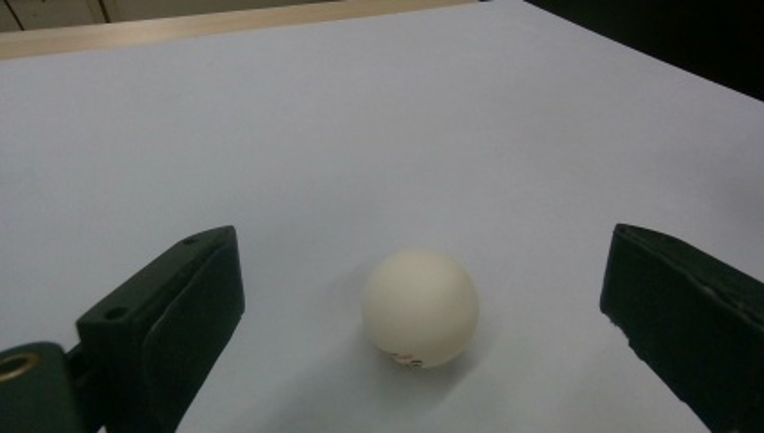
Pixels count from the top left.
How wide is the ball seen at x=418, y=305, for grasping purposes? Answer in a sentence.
From the image, the width of the ball seen at x=418, y=305 is estimated at 37 mm.

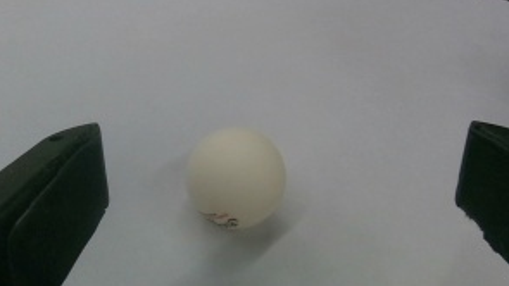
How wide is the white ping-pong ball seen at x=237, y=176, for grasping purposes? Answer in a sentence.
From the image, the width of the white ping-pong ball seen at x=237, y=176 is estimated at 37 mm.

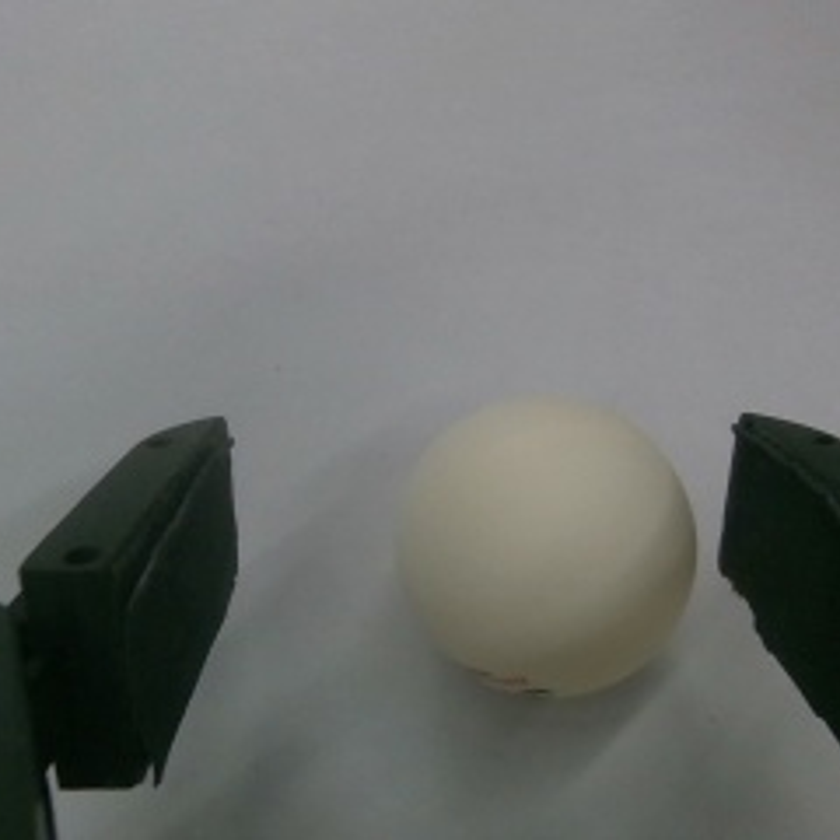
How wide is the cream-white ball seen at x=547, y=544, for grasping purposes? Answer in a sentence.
From the image, the width of the cream-white ball seen at x=547, y=544 is estimated at 37 mm.

